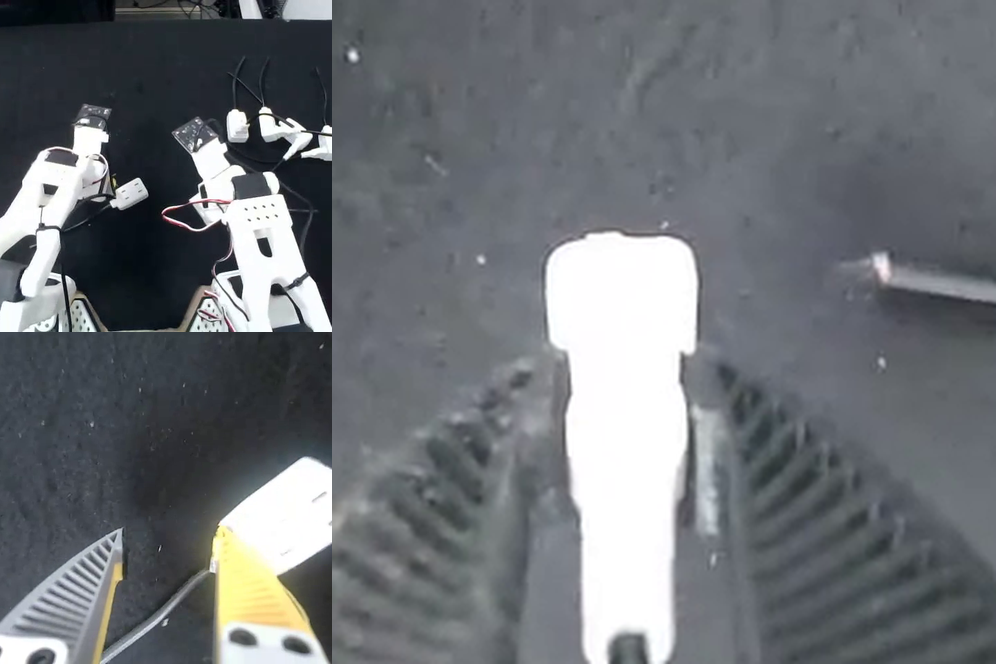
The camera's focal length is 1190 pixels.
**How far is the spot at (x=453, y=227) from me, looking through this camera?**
Approximately 16.6 cm.

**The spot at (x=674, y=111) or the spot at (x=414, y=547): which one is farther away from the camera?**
It would be the spot at (x=674, y=111).

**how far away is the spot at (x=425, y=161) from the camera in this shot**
Close to 16.3 cm.

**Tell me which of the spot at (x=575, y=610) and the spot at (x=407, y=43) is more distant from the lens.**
The spot at (x=575, y=610) is farther.

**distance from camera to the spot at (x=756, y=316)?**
17.3 cm from the camera.

